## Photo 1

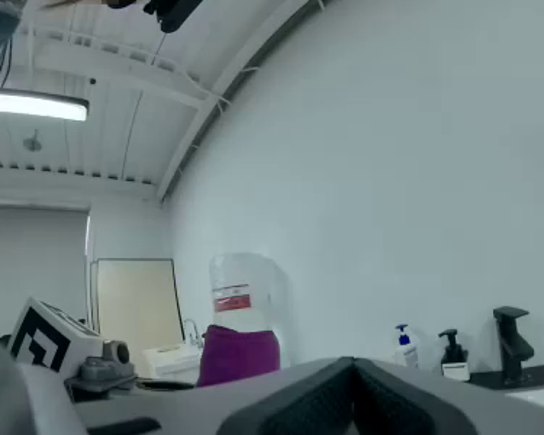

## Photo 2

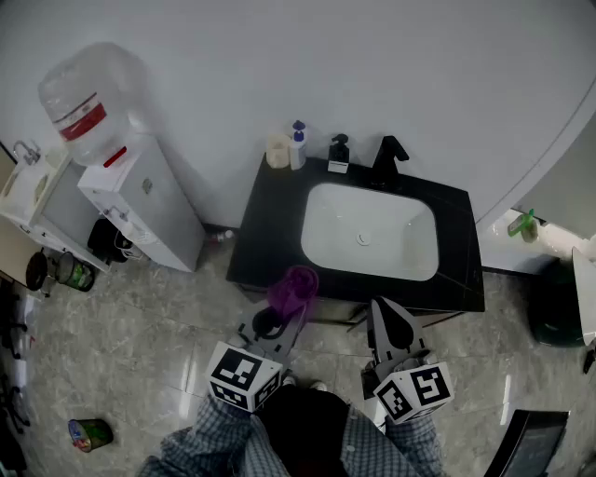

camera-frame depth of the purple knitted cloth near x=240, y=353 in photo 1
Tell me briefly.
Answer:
It's about 15.8 cm away.
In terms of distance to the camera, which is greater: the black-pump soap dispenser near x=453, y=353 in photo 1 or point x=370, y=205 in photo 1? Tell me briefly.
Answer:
I'd go with point x=370, y=205 in photo 1.
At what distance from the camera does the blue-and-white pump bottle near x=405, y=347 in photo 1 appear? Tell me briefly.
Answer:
The depth is 44.6 cm.
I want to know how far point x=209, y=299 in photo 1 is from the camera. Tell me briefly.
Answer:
Around 176.5 cm.
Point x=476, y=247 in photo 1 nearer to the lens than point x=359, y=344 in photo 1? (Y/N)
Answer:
Y
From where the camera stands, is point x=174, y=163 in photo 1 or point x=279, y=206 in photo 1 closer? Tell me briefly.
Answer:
Point x=279, y=206 in photo 1, it seems.
